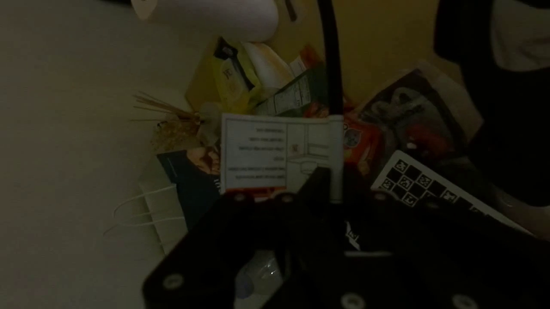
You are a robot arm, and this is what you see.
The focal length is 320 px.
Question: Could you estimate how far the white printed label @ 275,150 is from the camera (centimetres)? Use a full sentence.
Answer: From the lens, the white printed label @ 275,150 is about 17 cm away.

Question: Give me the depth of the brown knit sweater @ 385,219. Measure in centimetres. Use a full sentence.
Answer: This image doesn't seem to have a brown knit sweater in it.

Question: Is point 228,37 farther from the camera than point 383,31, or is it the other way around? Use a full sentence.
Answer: Checking point 228,37 against point 383,31, the farther from the camera turns out to be point 228,37.

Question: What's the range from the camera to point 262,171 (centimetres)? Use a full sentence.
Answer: Seen from the camera, point 262,171 lies at a depth of 17 cm.

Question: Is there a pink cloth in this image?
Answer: No

